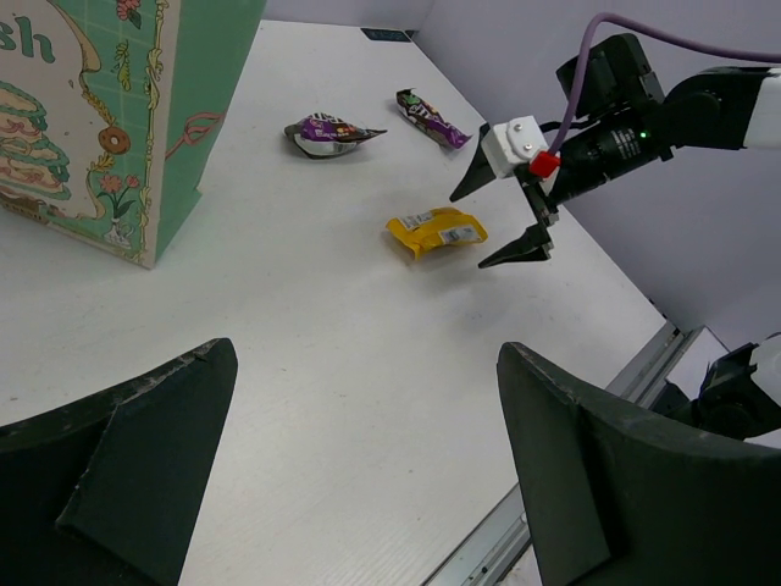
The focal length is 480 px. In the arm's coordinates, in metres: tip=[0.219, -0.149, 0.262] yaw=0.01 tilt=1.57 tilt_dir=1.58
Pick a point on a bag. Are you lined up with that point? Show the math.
Bag: pixel (117, 88)
Going straight down, the gripper lands at: (218, 529)
Gap right in the picture ≈ -0.135 m
Gap up in the picture ≈ 0.200 m
Picture right, in the arm's axes = (cos(yaw), sin(yaw)) = (cos(0.01), sin(0.01)) = (1.000, 0.010)
Picture up, in the arm's axes = (-sin(yaw), cos(yaw)) = (-0.010, 1.000)
Move = gap right × picture right + gap up × picture up = -0.135 × (1.000, 0.010) + 0.200 × (-0.010, 1.000) = (-0.137, 0.199) m
New position = tip + move = (0.219, -0.149) + (-0.137, 0.199) = (0.082, 0.050) m
Length of the move = √((-0.137)² + 0.199²) = 0.242 m
Lined up (within 0.02 m)? 0.242 ≥ 0.02, so no
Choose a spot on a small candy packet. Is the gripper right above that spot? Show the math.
Small candy packet: pixel (443, 226)
Going straight down, the gripper lands at: (218, 529)
Gap right in the picture ≈ 0.179 m
Gap up in the picture ≈ 0.341 m
Picture right, in the arm's axes = (cos(yaw), sin(yaw)) = (cos(0.01), sin(0.01)) = (1.000, 0.010)
Picture up, in the arm's axes = (-sin(yaw), cos(yaw)) = (-0.010, 1.000)
Move = gap right × picture right + gap up × picture up = 0.179 × (1.000, 0.010) + 0.341 × (-0.010, 1.000) = (0.176, 0.343) m
New position = tip + move = (0.219, -0.149) + (0.176, 0.343) = (0.395, 0.194) m
Length of the move = √(0.176² + 0.343²) = 0.386 m
Lined up (within 0.02 m)? 0.386 ≥ 0.02, so no
